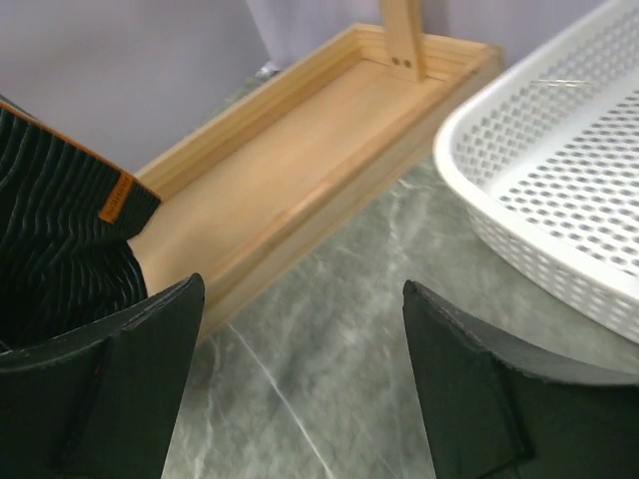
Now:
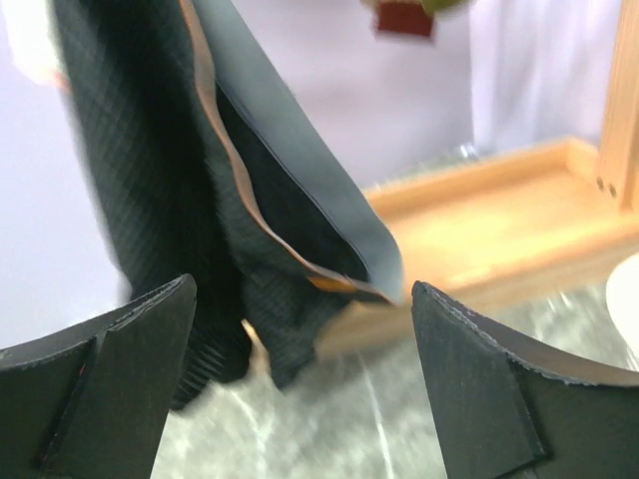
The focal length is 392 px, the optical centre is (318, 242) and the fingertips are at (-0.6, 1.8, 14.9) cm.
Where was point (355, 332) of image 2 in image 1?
[218, 304]
